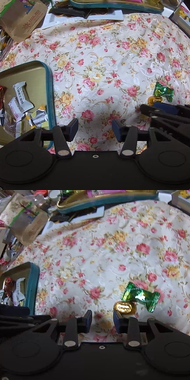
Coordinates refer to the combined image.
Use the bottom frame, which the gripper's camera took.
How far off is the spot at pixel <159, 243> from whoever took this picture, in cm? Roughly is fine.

Estimated at 18 centimeters.

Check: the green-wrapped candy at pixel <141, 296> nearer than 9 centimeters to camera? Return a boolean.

False

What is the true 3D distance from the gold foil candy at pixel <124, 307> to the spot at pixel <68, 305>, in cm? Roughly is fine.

Straight line: 11 centimeters.

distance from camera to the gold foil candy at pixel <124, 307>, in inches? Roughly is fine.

Maybe 7 inches.

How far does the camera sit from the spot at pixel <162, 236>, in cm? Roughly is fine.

18 centimeters.

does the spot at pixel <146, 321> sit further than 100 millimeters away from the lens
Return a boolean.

True

